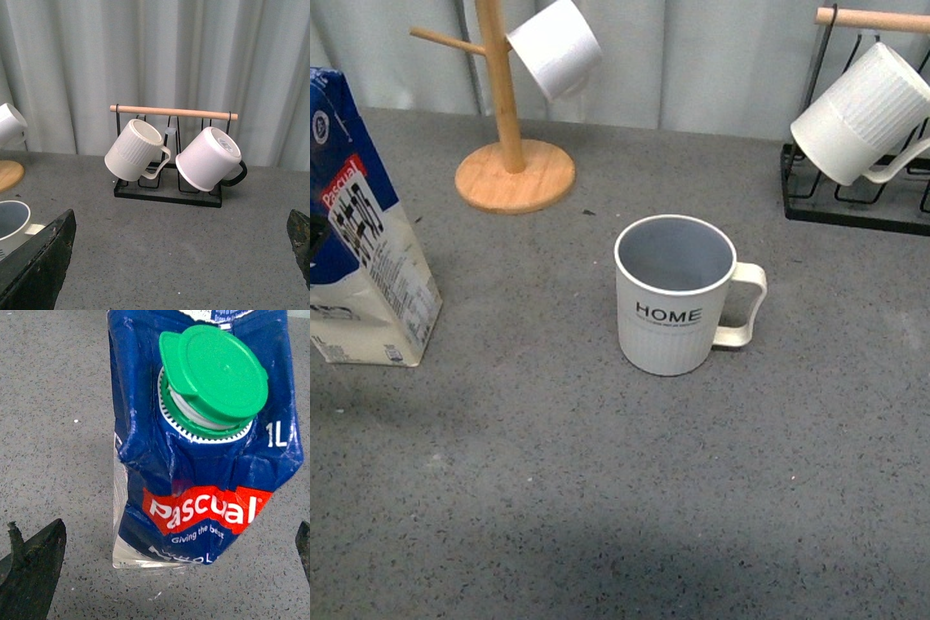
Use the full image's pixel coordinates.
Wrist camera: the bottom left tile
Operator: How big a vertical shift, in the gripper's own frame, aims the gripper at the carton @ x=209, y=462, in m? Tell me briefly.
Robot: Shift 0.028 m up to line up.
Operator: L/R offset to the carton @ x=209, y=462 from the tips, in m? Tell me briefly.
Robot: Close to 0.007 m to the right.
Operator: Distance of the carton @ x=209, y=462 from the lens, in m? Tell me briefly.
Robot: About 0.087 m.
